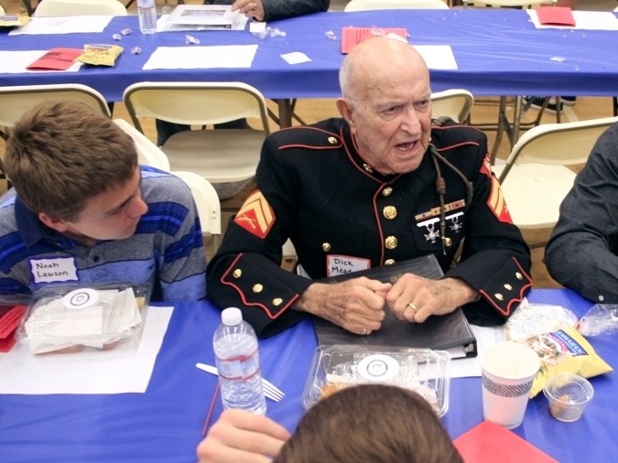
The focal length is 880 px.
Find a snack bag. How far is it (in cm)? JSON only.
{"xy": [564, 357], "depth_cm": 145.7}
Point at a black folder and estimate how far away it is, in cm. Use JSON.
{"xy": [402, 329], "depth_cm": 153.8}
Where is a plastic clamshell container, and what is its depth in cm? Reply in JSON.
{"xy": [378, 371], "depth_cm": 141.8}
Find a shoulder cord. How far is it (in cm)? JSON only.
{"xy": [441, 189], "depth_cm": 176.3}
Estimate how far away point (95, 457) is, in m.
1.297
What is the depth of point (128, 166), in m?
1.498
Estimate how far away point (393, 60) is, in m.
1.663
